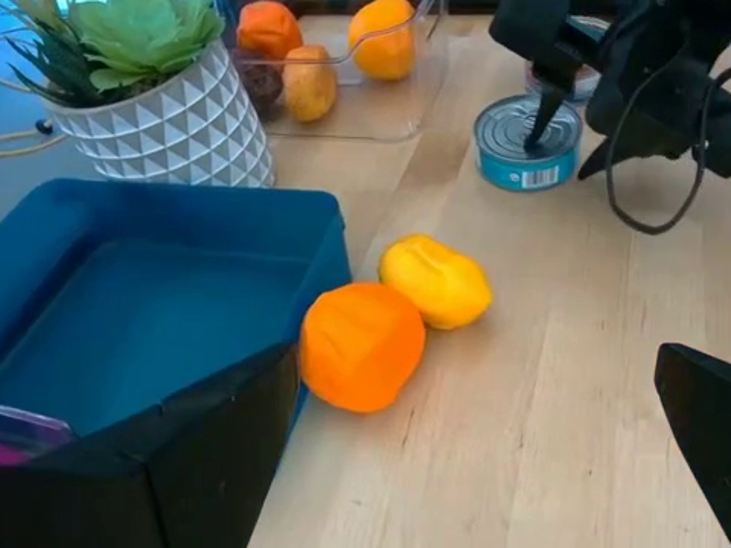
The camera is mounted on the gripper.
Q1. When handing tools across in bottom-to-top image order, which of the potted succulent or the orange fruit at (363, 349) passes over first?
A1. the orange fruit

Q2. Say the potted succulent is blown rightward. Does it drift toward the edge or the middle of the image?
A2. the middle

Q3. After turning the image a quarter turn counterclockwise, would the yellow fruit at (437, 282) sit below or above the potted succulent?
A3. above

